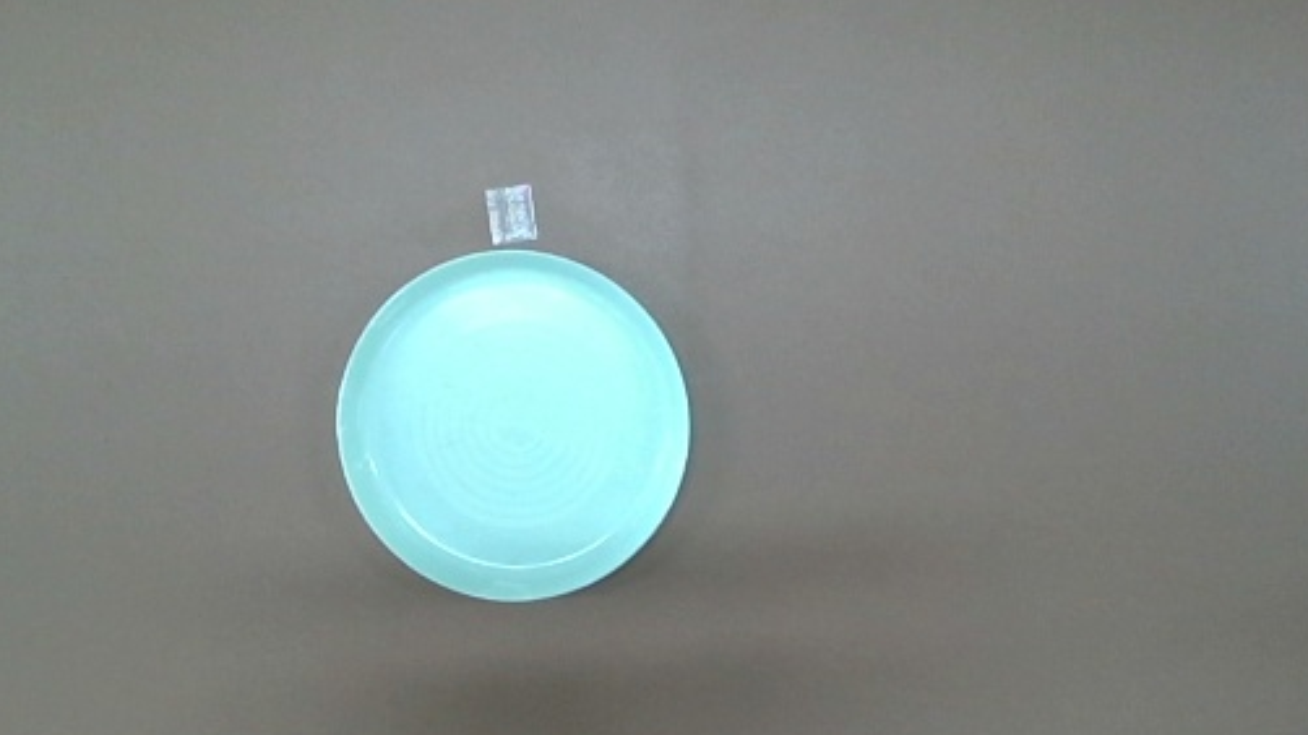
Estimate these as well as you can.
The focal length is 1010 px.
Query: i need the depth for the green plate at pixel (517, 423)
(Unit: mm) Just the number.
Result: 543
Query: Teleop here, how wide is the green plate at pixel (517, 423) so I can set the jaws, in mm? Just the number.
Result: 186
